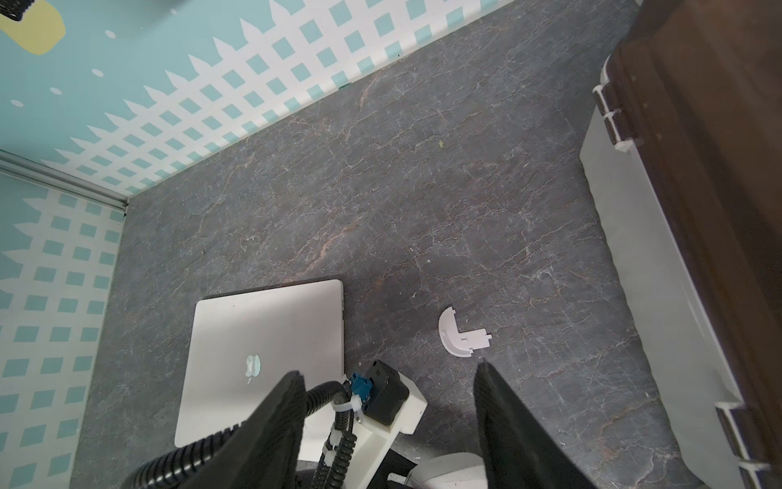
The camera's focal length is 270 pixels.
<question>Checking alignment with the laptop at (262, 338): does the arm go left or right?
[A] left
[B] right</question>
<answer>A</answer>
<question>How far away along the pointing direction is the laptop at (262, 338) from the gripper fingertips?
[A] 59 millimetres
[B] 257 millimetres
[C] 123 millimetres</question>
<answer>B</answer>
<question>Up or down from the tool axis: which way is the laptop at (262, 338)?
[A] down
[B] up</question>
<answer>A</answer>
